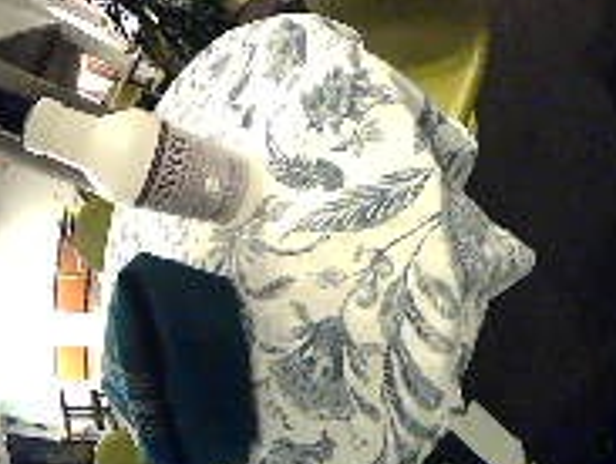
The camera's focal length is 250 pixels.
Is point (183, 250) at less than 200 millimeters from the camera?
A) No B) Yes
A
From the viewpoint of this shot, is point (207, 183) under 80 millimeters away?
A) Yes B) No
B
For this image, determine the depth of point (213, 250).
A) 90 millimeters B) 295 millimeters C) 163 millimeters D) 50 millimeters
B
